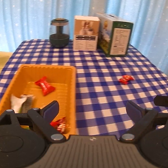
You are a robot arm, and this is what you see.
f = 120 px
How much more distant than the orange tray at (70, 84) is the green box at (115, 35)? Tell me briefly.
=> 0.159 meters, approximately.
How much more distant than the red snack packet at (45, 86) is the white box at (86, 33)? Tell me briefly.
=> 0.206 meters, approximately.
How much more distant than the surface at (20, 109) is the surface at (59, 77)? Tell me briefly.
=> 0.132 meters, approximately.
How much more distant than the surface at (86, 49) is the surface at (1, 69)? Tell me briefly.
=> 0.328 meters, approximately.
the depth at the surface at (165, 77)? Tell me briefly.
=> Somewhere near 0.534 meters.
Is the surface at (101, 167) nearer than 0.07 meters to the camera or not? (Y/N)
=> Y.
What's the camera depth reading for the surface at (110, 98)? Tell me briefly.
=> The surface at (110, 98) sits about 0.416 meters away.
